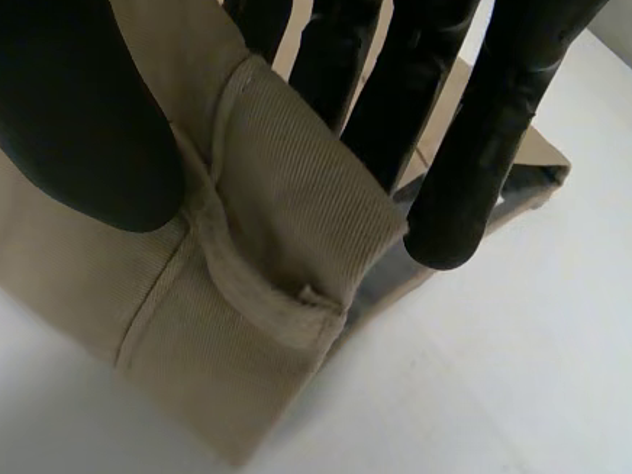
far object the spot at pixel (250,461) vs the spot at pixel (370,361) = The spot at pixel (370,361).
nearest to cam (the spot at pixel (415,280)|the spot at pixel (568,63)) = The spot at pixel (415,280).
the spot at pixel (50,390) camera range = 15 centimeters.
